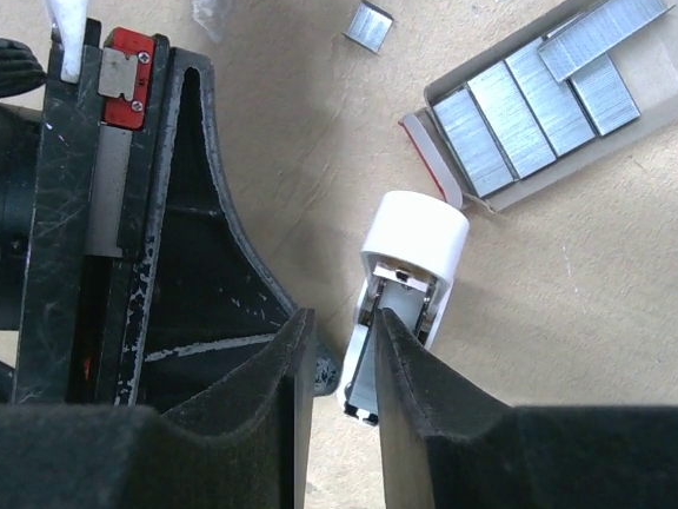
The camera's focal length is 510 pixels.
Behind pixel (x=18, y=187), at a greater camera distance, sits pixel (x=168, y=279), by 3 centimetres.
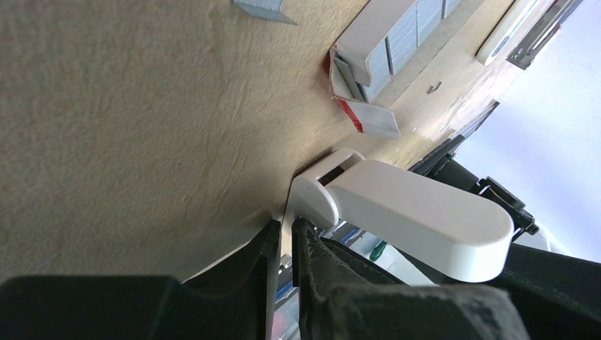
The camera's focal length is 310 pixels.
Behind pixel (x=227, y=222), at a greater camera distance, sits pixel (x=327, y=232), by 3 centimetres.
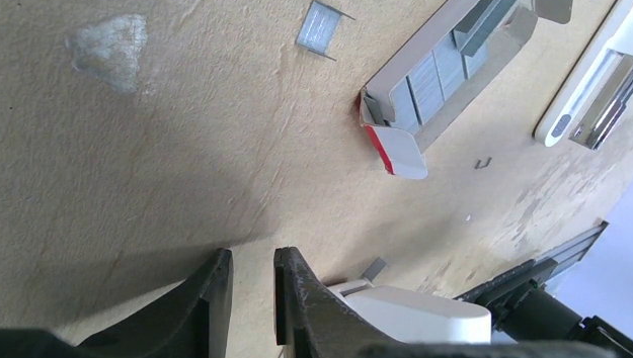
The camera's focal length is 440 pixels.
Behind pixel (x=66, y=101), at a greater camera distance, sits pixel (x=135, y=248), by 3 centimetres.
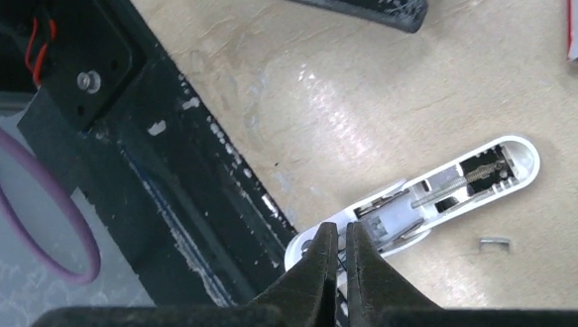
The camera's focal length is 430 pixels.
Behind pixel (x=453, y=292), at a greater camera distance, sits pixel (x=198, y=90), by 6 centimetres.
